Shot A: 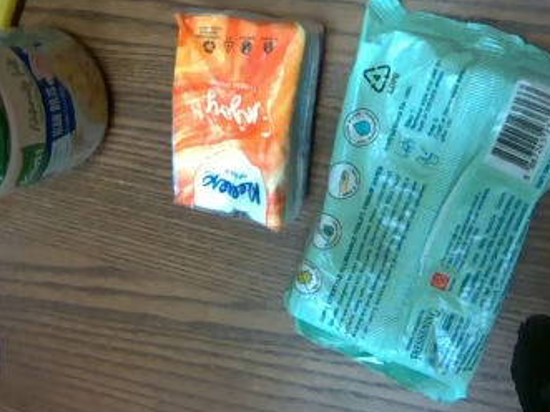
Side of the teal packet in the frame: right.
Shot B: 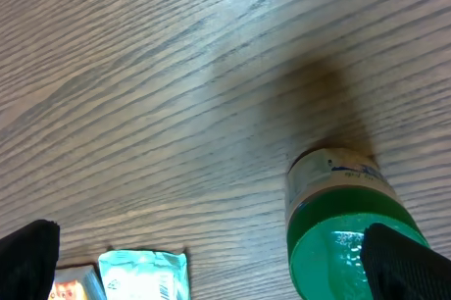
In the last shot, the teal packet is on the left.
